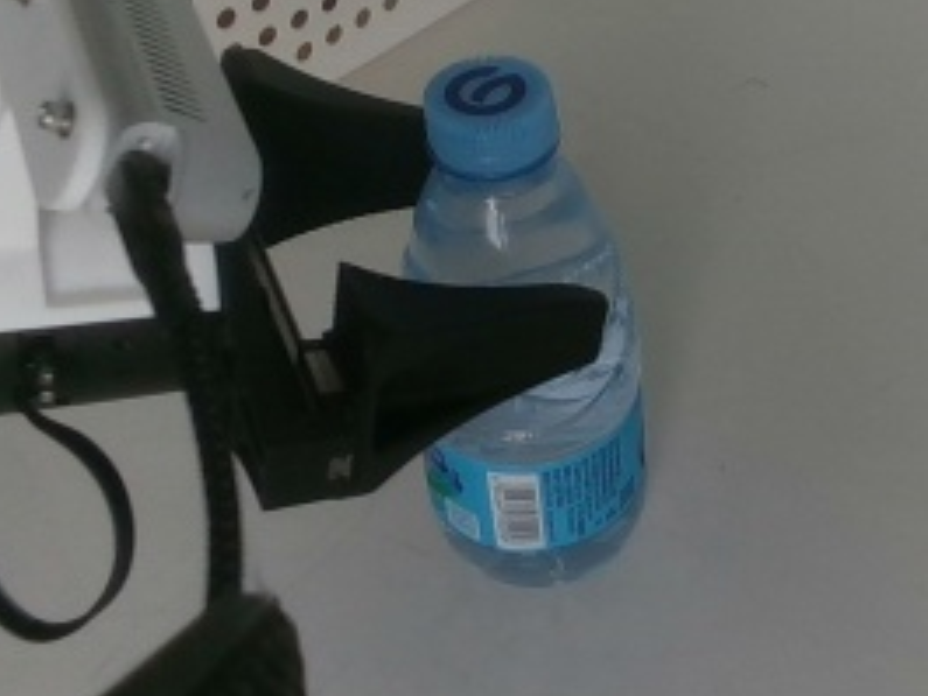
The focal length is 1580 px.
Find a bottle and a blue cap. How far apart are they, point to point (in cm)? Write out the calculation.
Bottle: pixel (541, 466), depth ~ 42.9 cm
Blue cap: pixel (488, 103), depth ~ 38.0 cm
Offset in the image plane ~ 9.4 cm
Depth offset = 42.9 - 38.0 = 4.9 cm
Straight-line distance = sqrt(offset in the image plane**2 + depth offset**2) = sqrt(9.4**2 + 4.9**2) = 10.6 cm
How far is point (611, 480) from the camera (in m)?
0.45
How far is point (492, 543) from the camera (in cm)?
45.3
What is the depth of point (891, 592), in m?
0.47
